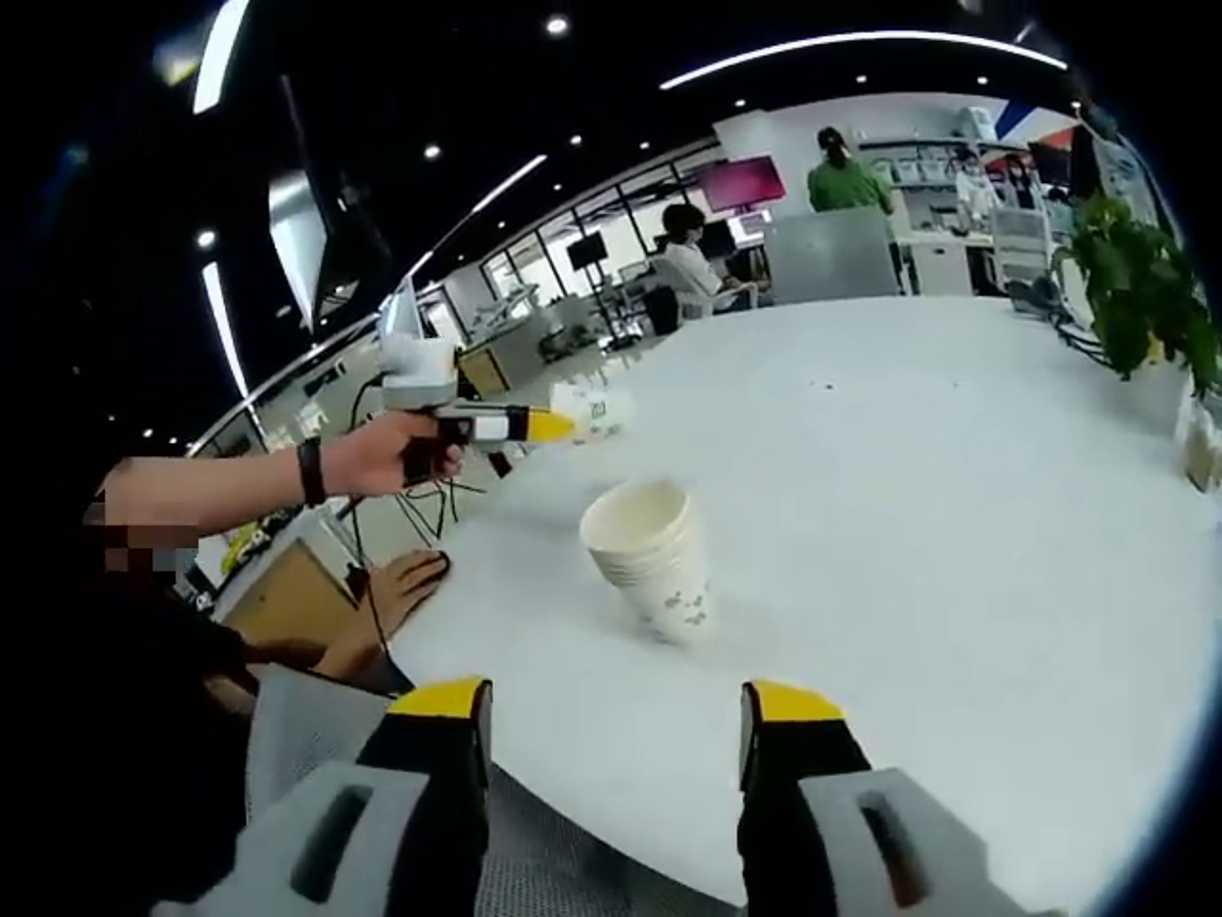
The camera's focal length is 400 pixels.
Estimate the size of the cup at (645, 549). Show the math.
Physical size ~ 12.7 cm
Edge pixels: (624, 483), (677, 643)
Size in the image = sqrt((677 - 624)**2 + (643 - 483)**2) = 169 px
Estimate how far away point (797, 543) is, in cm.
32.3
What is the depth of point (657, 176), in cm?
392.7
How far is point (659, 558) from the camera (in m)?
0.24
